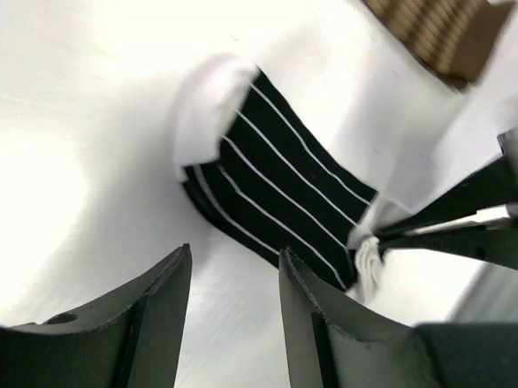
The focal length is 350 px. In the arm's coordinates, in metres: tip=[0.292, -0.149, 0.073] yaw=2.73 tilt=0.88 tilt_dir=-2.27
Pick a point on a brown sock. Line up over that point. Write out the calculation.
Brown sock: pixel (450, 34)
Going straight down, the gripper lands at: (204, 238)
Offset right in the image ≈ 0.182 m
Offset up in the image ≈ 0.148 m
Image right, in the arm's axes = (cos(yaw), sin(yaw)) = (cos(2.73), sin(2.73)) = (-0.916, 0.400)
Image up, in the arm's axes = (-sin(yaw), cos(yaw)) = (-0.400, -0.916)
Move = offset right × image right + offset up × image up = 0.182 × (-0.916, 0.400) + 0.148 × (-0.400, -0.916) = (-0.226, -0.063) m
Goal = tip + move = (0.292, -0.149) + (-0.226, -0.063) = (0.066, -0.212) m
Length of the move = √((-0.226)² + (-0.063)²) = 0.235 m
Lined up before the move (within 0.02 m)? 0.235 ≥ 0.02, so no
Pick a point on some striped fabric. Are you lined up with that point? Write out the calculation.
Striped fabric: pixel (276, 192)
Going straight down, the gripper lands at: (204, 238)
Offset right in the image ≈ 0.045 m
Offset up in the image ≈ 0.029 m
Image right, in the arm's axes = (cos(yaw), sin(yaw)) = (cos(2.73), sin(2.73)) = (-0.916, 0.400)
Image up, in the arm's axes = (-sin(yaw), cos(yaw)) = (-0.400, -0.916)
Move = offset right × image right + offset up × image up = 0.045 × (-0.916, 0.400) + 0.029 × (-0.400, -0.916) = (-0.053, -0.009) m
Goal = tip + move = (0.292, -0.149) + (-0.053, -0.009) = (0.239, -0.158) m
Length of the move = √((-0.053)² + (-0.009)²) = 0.054 m
Lined up (within 0.02 m)? 0.054 ≥ 0.02, so no
